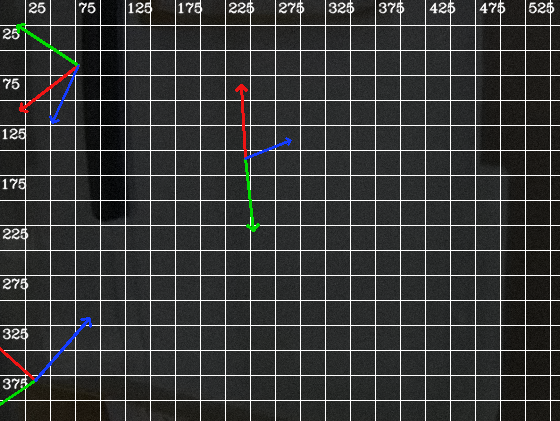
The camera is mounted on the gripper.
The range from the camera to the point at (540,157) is 15.8 inches.
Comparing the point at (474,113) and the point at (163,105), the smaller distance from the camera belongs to the point at (474,113).
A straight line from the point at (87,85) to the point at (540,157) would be 10.3 inches long.
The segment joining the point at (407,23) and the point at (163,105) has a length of 6.1 inches.
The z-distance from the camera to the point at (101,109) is 10.0 inches.
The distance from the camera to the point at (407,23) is 15.9 inches.
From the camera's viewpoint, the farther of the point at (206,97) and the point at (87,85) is the point at (206,97).
